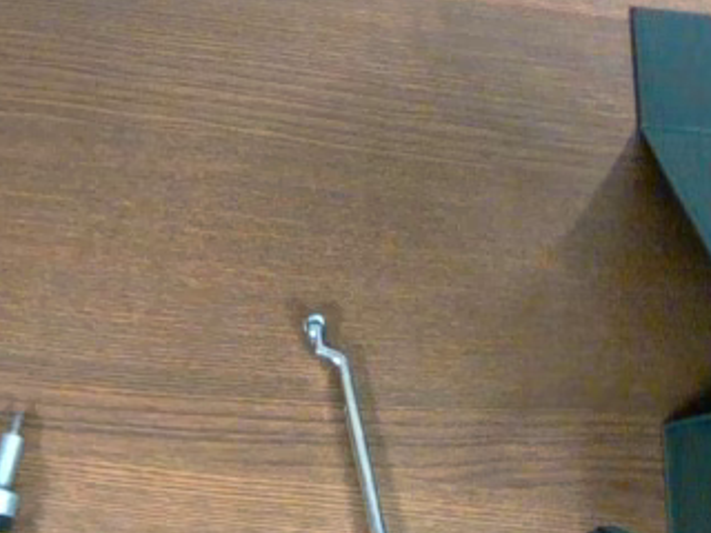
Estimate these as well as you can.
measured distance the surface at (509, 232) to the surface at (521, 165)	0.040 metres.
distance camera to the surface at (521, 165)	0.417 metres.
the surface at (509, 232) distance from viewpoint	0.402 metres.
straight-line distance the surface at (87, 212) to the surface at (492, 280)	0.213 metres.
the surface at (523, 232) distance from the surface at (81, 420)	0.248 metres.
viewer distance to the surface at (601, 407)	0.380 metres.
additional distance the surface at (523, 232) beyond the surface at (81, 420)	0.079 metres.
